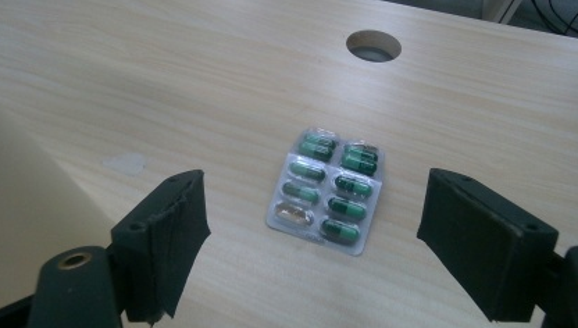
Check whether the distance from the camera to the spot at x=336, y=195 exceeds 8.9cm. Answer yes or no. yes
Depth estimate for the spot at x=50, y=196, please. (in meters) about 0.117m
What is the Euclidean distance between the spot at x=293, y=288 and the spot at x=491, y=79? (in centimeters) about 23.5cm
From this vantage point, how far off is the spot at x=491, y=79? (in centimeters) about 25.3cm
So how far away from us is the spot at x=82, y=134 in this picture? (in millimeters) about 215mm
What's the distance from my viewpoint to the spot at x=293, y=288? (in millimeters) about 158mm
